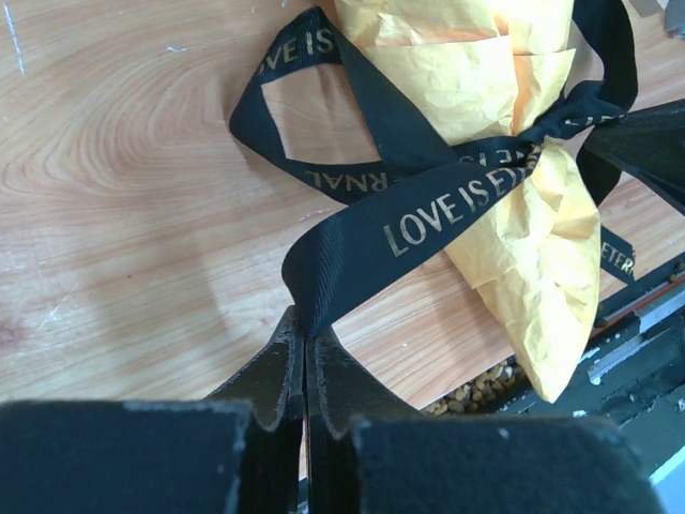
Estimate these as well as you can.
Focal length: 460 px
<question>Depth order question: does pixel [559, 223] come after pixel [64, 364] going away from the camera? Return JSON.</question>
<answer>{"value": true}</answer>
<question>i need the depth for pixel [387, 84]
Answer in inches. Return JSON.</question>
<answer>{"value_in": 7.4}</answer>
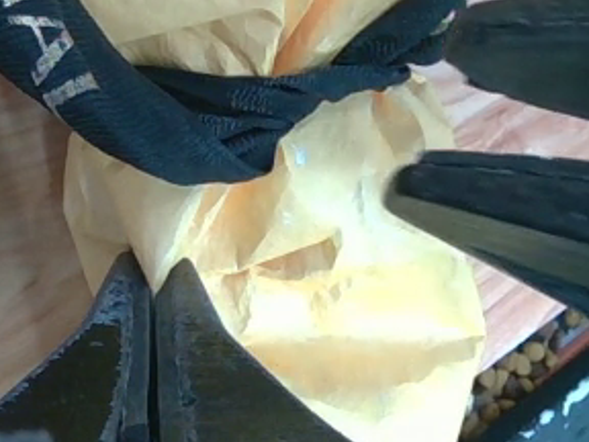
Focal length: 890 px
<question>Depth order question: does pixel [442, 142] come after pixel [583, 185] going away from the camera? Return JSON.</question>
<answer>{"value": true}</answer>
<question>i need the depth for pixel [315, 299]
Answer in inches. Return JSON.</question>
<answer>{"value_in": 6.2}</answer>
